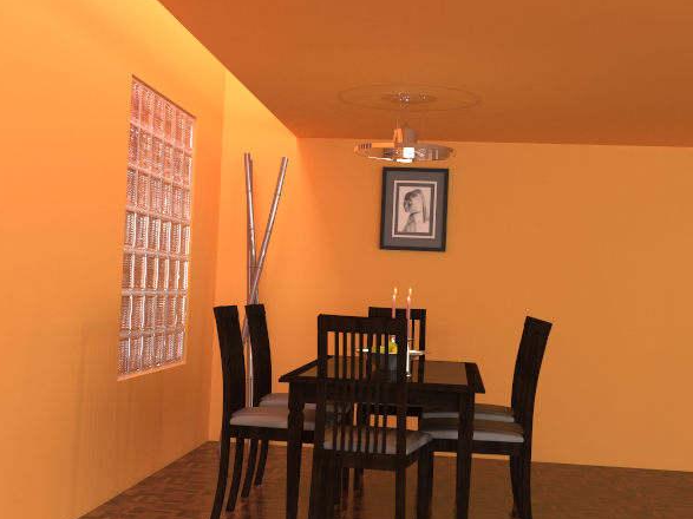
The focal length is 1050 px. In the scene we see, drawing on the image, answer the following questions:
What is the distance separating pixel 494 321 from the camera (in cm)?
570

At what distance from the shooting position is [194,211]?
17.4 feet

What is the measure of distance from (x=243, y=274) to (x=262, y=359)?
4.54 feet

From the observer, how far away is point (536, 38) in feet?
11.1

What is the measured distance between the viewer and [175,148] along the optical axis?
4945 mm

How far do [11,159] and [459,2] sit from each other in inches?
55.1

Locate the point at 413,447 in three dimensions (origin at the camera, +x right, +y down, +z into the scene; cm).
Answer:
(21, 60, 334)

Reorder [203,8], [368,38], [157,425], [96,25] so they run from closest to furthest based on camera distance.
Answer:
[203,8], [368,38], [96,25], [157,425]

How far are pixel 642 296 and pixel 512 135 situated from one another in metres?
1.12

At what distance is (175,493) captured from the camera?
171 inches

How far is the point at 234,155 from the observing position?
587 centimetres

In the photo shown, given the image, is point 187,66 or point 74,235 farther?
point 187,66

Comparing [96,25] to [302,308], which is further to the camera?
[302,308]

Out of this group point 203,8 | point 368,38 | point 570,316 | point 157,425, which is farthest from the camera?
point 570,316

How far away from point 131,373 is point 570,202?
2592 millimetres

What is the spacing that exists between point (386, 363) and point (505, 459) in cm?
265

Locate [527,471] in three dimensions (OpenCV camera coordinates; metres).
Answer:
(0.63, 0.74, 3.66)

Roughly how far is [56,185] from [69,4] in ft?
2.04

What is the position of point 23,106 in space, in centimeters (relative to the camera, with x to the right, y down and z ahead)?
(-99, -47, 317)

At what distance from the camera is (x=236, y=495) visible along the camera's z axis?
404cm

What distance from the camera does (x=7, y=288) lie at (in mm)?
3112

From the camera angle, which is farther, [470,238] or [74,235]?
[470,238]

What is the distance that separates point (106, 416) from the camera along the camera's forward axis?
4.07 meters
